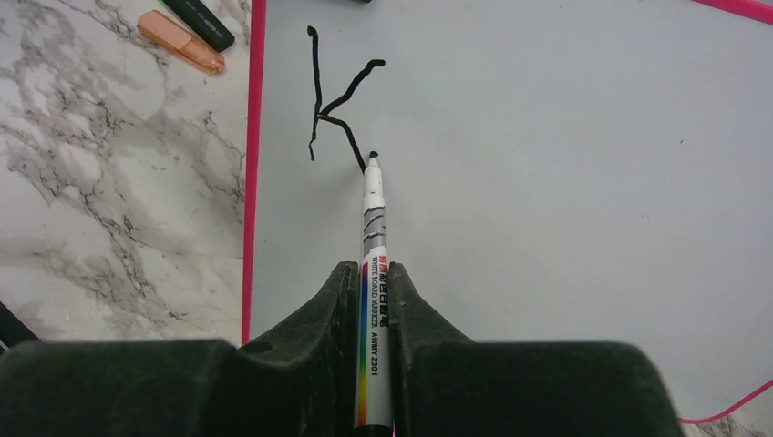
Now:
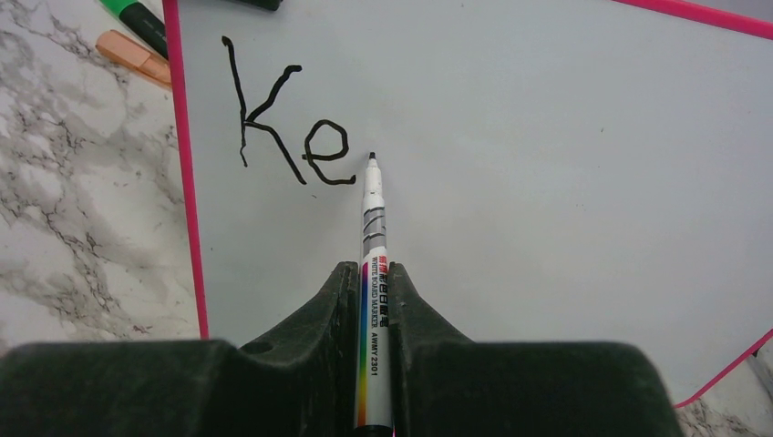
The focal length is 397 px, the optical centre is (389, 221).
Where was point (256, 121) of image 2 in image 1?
[330, 115]
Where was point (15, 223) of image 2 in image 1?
[54, 202]
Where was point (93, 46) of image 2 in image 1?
[134, 26]
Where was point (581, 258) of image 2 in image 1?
[637, 269]
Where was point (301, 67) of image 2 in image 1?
[384, 62]
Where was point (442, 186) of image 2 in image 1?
[509, 190]
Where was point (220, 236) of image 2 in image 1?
[276, 229]
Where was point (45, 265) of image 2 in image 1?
[82, 246]
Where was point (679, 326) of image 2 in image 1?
[724, 341]
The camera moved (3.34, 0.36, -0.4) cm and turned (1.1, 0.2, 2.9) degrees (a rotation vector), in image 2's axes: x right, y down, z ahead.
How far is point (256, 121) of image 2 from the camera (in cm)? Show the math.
In image 1: (330, 115)
Lens distortion: small
Corrected for the turn = (330, 115) rotated by (-1.1, -0.2, -2.9) degrees = (324, 126)
Disparity in x = 324 - 256 = 68 px
Pixels from centre = 324 - 389 = -65 px
Depth = (focal length · move right - pixels from centre · move ahead) / disparity = (397 · 3.34 - (-65) · (-0.4)) / 68 = (1325.98 - 26) / 68 = 1299.98 / 68 = 19.1 cm
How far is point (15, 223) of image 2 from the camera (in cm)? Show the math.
In image 1: (54, 202)
Lens distortion: small
Corrected for the turn = (54, 202) rotated by (-1.1, -0.2, -2.9) degrees = (51, 227)
Disparity in x = 51 - 15 = 36 px
Pixels from centre = 51 - 389 = -338 px
Depth = (focal length · move right - pixels from centre · move ahead) / disparity = (397 · 3.34 - (-338) · (-0.4)) / 36 = (1325.98 - 135.2) / 36 = 1190.78 / 36 = 33.1 cm
